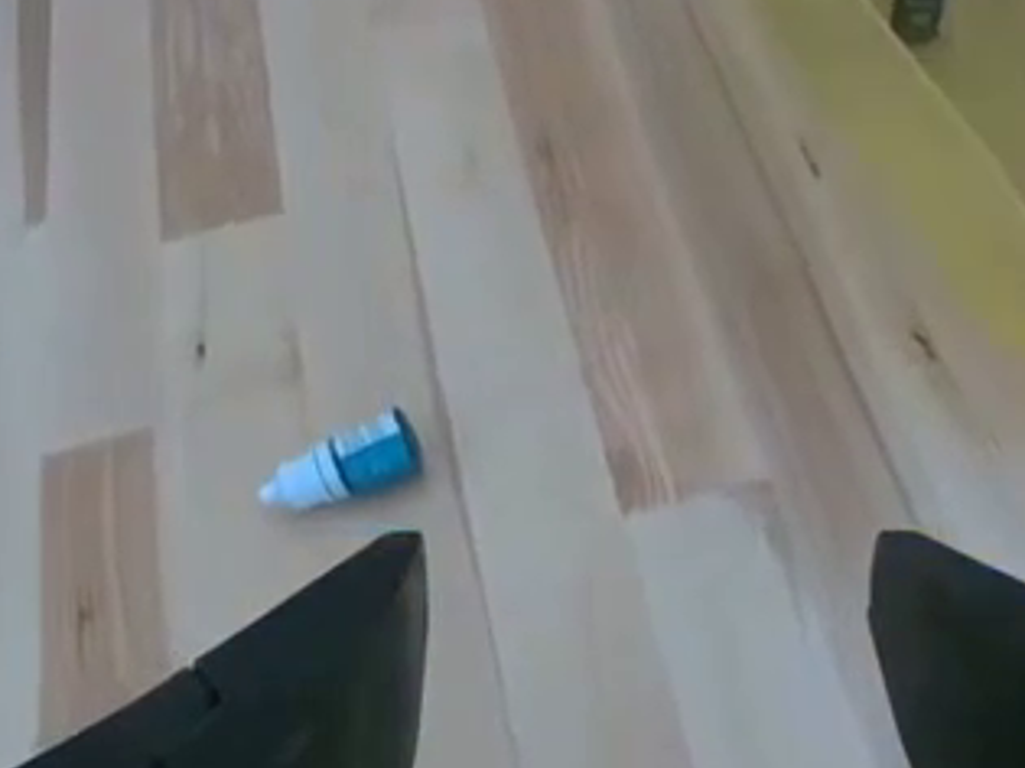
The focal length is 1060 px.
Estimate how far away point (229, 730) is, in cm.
6.6
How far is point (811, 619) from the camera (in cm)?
28.5
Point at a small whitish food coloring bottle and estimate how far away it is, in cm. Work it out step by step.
Pixel: (356, 463)
Endpoints: (267, 507), (414, 438)
Size in the image = sqrt((414 - 267)^2 + (507 - 438)^2) = 162 px
True size: about 5.0 cm
Distance = focal length * true size / size in the image = 1060 * 5.0 / 162 = 32.7 cm
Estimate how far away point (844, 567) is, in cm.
29.0
